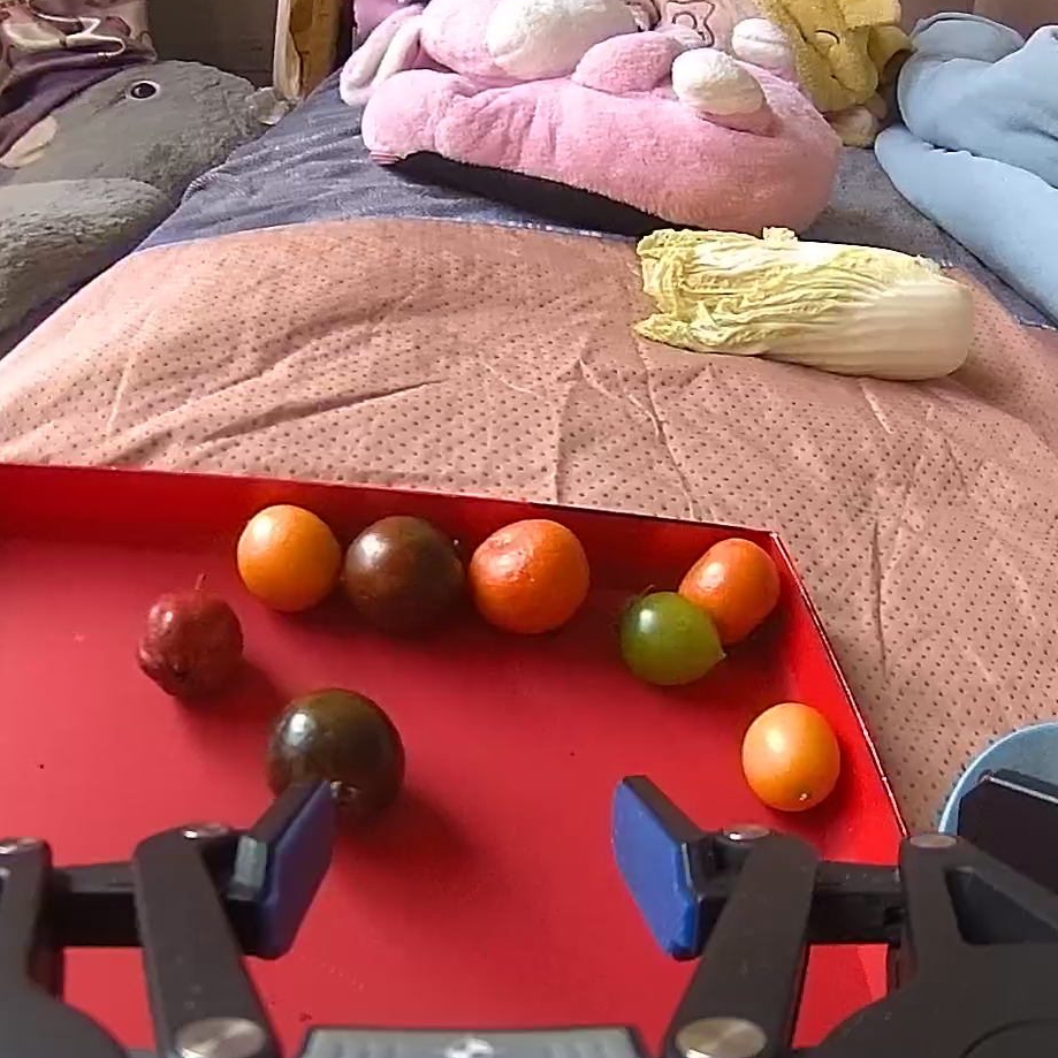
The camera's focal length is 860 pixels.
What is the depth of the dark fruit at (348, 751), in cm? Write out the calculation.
Real size ≈ 3.6 cm
Endpoints: (272, 730), (405, 768)
Apparent size = sqrt((405 - 272)^2 + (768 - 730)^2) = 138 px
Distance = focal length * real size / apparent size = 860 * 3.6 / 138 = 22.4 cm
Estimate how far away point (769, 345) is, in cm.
45.6
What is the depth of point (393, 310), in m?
0.444
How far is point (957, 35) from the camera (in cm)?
95.1
